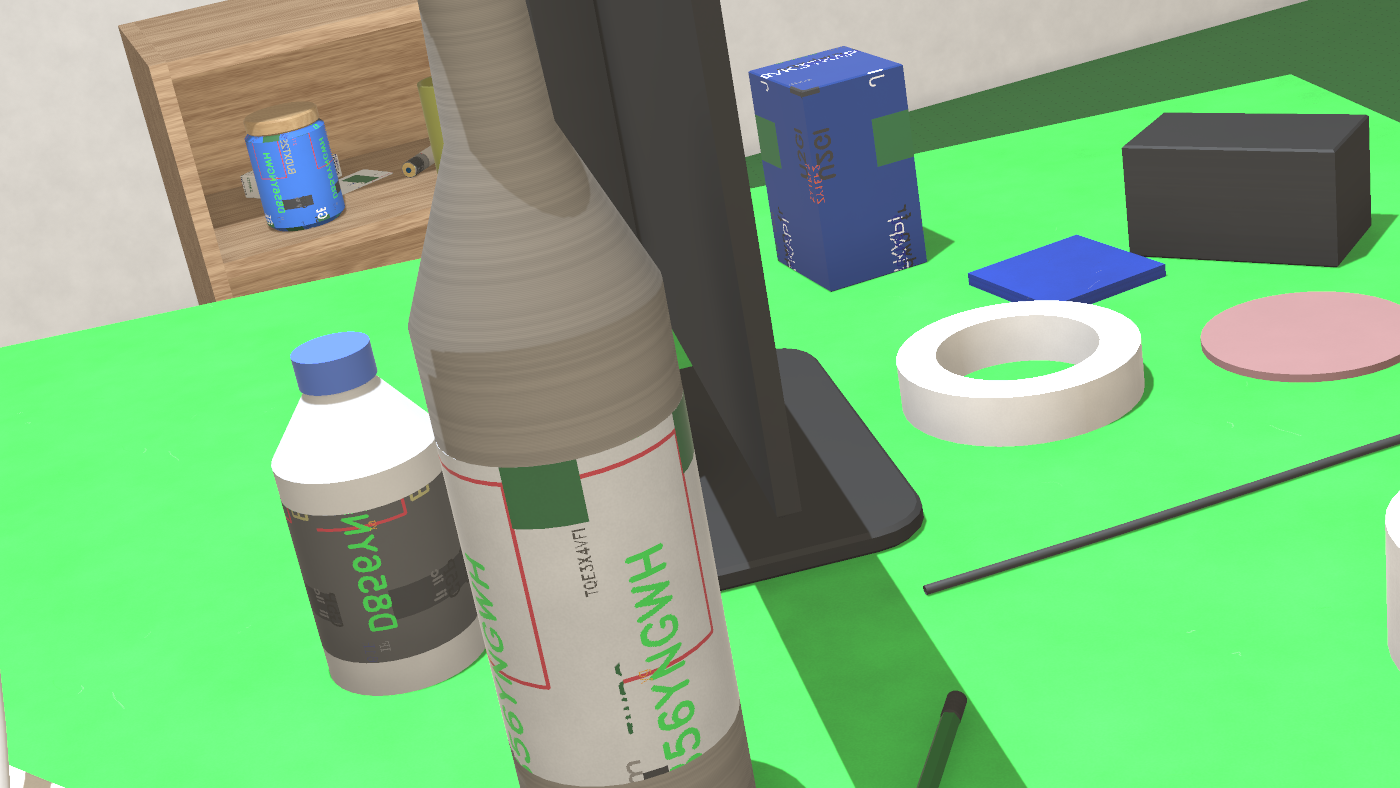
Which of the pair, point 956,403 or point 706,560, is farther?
point 956,403

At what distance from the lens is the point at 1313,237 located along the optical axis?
94.8 centimetres

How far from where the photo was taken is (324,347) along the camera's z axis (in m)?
0.693

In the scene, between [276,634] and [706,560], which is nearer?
[706,560]

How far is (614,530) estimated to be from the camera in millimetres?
534

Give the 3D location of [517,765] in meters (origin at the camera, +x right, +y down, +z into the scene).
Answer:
(-0.058, 0.118, 0.589)

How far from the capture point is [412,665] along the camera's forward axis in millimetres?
710

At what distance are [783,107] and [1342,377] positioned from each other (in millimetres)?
343

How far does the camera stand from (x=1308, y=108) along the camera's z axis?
1.200 m

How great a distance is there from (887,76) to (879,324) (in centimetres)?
13.9

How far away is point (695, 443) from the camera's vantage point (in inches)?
33.73

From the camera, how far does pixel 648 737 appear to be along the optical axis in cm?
56.1

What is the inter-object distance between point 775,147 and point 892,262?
0.093 m

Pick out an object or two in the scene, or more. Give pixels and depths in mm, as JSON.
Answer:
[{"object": "block", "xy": [1249, 187], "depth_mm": 956}, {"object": "coaster", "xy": [1305, 337], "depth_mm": 867}]

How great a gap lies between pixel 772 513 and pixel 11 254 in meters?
3.169

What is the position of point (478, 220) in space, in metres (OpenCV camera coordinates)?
(-0.061, -0.048, 0.510)

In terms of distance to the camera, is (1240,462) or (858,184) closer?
(1240,462)

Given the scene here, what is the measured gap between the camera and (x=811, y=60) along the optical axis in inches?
41.32
